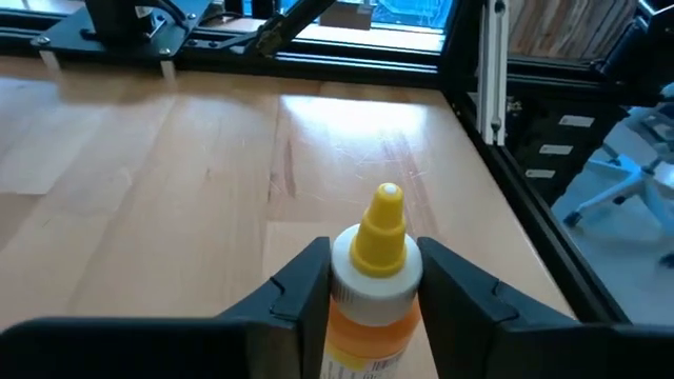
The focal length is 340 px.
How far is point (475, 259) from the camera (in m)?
0.23
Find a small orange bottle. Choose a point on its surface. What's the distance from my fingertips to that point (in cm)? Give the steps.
Where the fingertips would meet: pixel (371, 252), depth ~ 11.0 cm
Small orange bottle: pixel (373, 319), depth ~ 9.1 cm
Ahead = object depth - fingertip depth = 9.1 - 11.0 = -1.9 cm
Right of the fingertips ~ -0.1 cm
Down from the fingertips ~ 1.5 cm
Straight-line distance = sqrt(ahead**2 + right**2 + down**2) = sqrt((-1.9)**2 + (-0.1)**2 + 1.5**2) = 2.4 cm
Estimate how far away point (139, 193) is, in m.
0.23
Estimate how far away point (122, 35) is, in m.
0.33
